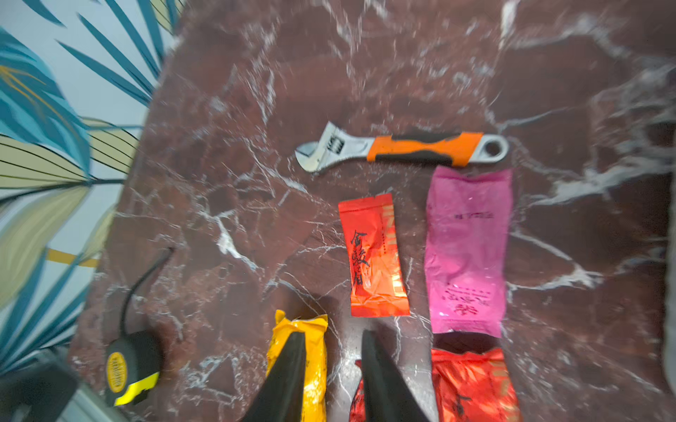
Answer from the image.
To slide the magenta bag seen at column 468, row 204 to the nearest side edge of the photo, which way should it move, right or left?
right

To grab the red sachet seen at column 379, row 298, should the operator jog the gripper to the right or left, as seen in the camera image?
right

